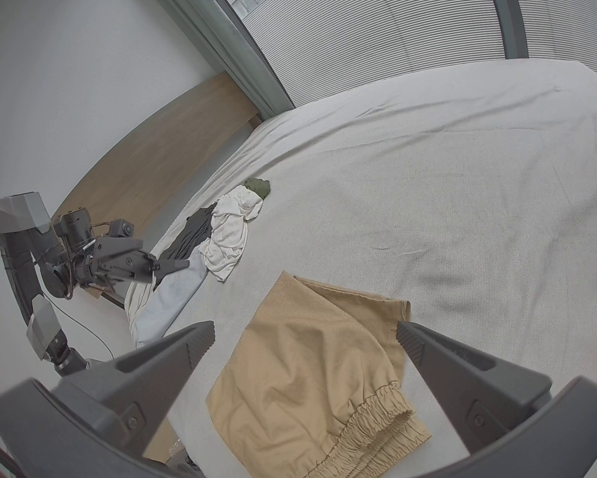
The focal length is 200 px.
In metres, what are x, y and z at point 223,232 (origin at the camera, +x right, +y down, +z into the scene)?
(-0.192, -0.015, 0.496)

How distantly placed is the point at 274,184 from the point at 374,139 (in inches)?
12.05

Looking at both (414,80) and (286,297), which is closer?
(286,297)

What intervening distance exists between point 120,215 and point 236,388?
3.143ft

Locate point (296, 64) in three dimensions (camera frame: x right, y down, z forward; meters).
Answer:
(-0.022, -1.056, 0.955)

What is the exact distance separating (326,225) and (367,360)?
0.244 metres

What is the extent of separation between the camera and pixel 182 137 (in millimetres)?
924

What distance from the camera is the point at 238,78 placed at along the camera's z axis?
1.050m

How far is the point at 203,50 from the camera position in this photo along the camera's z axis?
931mm

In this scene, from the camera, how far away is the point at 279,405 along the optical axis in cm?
18.8

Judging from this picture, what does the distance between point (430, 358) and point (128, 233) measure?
0.374 m

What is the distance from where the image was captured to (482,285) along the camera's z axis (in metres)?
0.171

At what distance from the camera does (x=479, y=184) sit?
23.5 cm

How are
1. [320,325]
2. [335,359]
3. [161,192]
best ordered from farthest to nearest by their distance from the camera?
1. [161,192]
2. [320,325]
3. [335,359]

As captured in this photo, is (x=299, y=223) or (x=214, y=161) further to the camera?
(x=214, y=161)

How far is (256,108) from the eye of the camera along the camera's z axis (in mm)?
1256

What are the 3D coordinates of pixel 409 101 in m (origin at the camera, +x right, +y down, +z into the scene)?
(0.348, -0.426, 0.487)

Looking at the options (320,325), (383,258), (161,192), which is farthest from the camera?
(161,192)

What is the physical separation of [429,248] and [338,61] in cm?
117.0

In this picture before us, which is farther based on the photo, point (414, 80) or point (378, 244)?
point (414, 80)

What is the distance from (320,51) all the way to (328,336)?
1321 millimetres

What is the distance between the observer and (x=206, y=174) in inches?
42.89

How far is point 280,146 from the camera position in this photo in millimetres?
756
